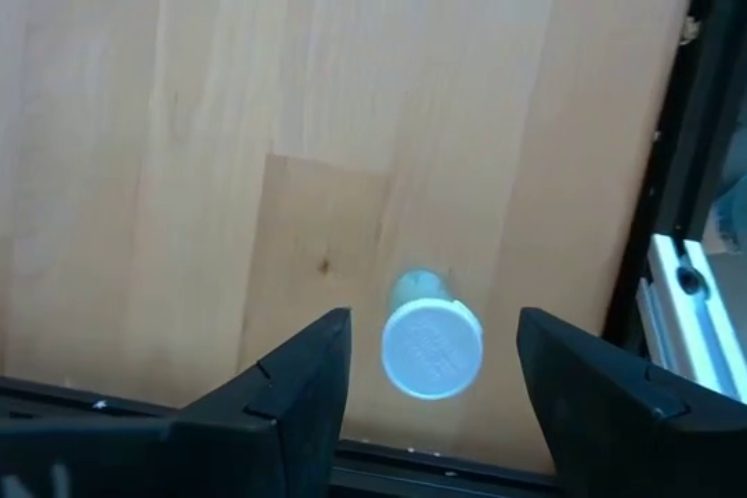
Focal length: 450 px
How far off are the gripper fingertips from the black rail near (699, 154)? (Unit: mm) It measures 140 mm.
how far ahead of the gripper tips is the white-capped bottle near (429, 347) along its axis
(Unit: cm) 0.9 cm more.
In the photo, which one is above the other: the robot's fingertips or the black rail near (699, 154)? In the photo, the black rail near (699, 154) is above the robot's fingertips.
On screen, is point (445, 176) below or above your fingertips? In the picture, point (445, 176) is above the fingertips.
